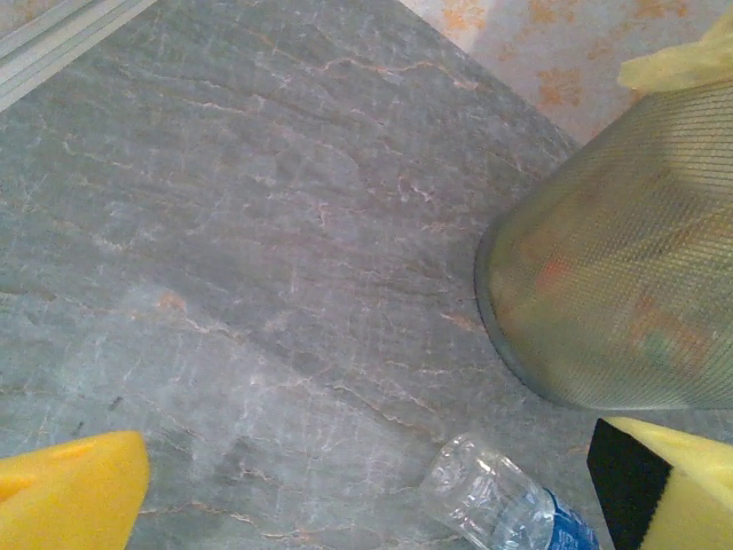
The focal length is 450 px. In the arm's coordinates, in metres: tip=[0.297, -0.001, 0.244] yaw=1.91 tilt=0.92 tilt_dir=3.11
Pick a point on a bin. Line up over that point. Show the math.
Bin: pixel (620, 287)
Spot straight below the gripper: (220, 453)
Offset right in the picture ≈ 0.222 m
Offset up in the picture ≈ 0.098 m
Picture right, in the arm's axes = (cos(yaw), sin(yaw)) = (cos(1.91), sin(1.91)) = (-0.333, 0.943)
Picture up, in the arm's axes = (-sin(yaw), cos(yaw)) = (-0.943, -0.333)
Move = offset right · picture right + offset up · picture up = 0.222 · (-0.333, 0.943) + 0.098 · (-0.943, -0.333) = (-0.166, 0.177) m
New position = tip + move = (0.297, -0.001) + (-0.166, 0.177) = (0.131, 0.176) m
Distance to move = √((-0.166)² + 0.177²) = 0.243 m
Already lined up (within 0.02 m)? 0.243 ≥ 0.02, so no
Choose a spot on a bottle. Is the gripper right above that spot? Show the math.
Bottle: pixel (488, 499)
Spot straight below the gripper: (220, 453)
Offset right in the picture ≈ 0.198 m
Offset up in the picture ≈ -0.034 m
Picture right, in the arm's axes = (cos(yaw), sin(yaw)) = (cos(1.91), sin(1.91)) = (-0.333, 0.943)
Picture up, in the arm's axes = (-sin(yaw), cos(yaw)) = (-0.943, -0.333)
Move = offset right · picture right + offset up · picture up = 0.198 · (-0.333, 0.943) + (-0.034) · (-0.943, -0.333) = (-0.034, 0.198) m
New position = tip + move = (0.297, -0.001) + (-0.034, 0.198) = (0.263, 0.197) m
Distance to move = √((-0.034)² + 0.198²) = 0.201 m
Lined up (within 0.02 m)? 0.201 ≥ 0.02, so no
